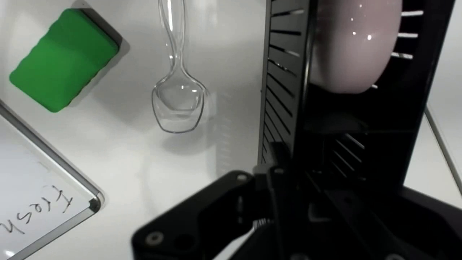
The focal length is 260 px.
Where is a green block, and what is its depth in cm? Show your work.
Location: (76, 49)
Endpoints: (32, 98), (96, 25)
Size in pixels = sqrt((96 - 32)^2 + (98 - 25)^2) = 97 px
Real size ≈ 10.3 cm
Distance = focal length * real size / size in pixels = 260 * 10.3 / 97 = 27.6 cm
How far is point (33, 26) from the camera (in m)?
0.266
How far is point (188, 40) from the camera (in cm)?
28.7
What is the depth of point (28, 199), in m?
0.338
